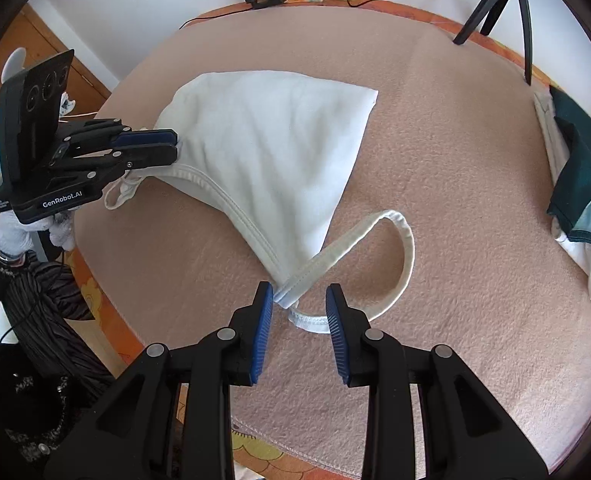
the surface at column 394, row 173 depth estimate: 148 mm.
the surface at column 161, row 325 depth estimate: 153 mm.
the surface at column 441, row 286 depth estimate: 125 mm.
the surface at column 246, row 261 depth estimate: 153 mm.
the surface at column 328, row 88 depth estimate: 163 mm.
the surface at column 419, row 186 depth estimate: 143 mm.
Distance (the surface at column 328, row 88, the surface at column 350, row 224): 116 mm.
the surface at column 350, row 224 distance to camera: 145 mm.
